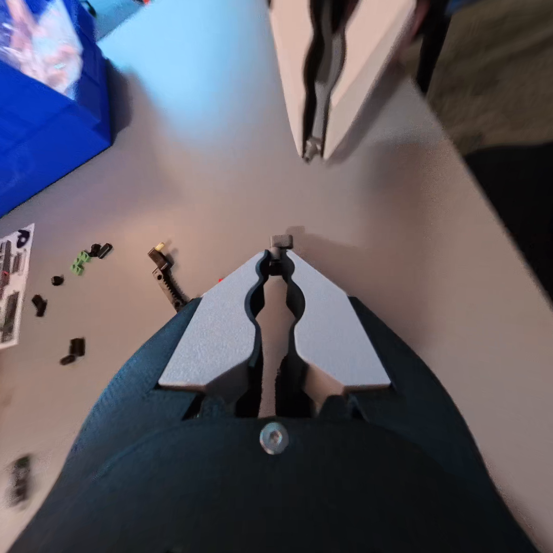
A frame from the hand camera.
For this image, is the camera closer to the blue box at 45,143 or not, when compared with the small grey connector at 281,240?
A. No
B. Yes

A

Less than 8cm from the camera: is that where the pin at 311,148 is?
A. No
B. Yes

A

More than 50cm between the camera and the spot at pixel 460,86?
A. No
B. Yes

B

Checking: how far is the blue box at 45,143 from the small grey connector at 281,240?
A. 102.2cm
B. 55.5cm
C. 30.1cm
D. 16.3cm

C

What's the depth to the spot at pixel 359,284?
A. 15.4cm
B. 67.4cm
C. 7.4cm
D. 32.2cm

A

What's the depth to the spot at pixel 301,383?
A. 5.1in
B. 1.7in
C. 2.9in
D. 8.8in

C

